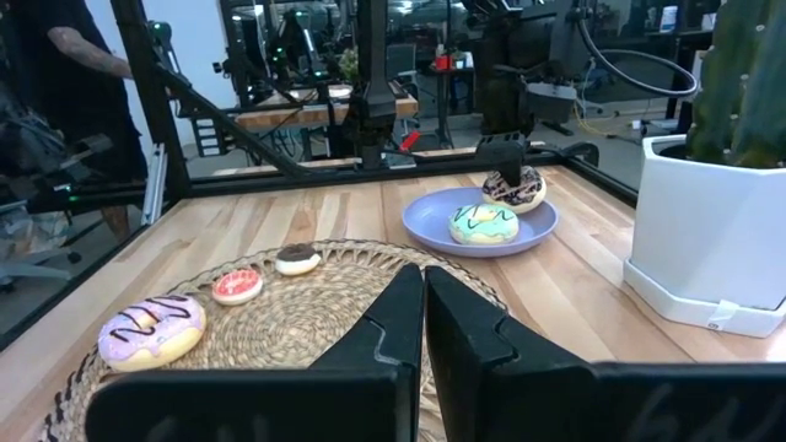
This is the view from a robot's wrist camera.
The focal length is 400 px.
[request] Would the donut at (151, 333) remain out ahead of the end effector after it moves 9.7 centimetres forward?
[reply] Yes.
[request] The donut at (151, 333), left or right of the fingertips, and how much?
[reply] 8.2 inches to the left.
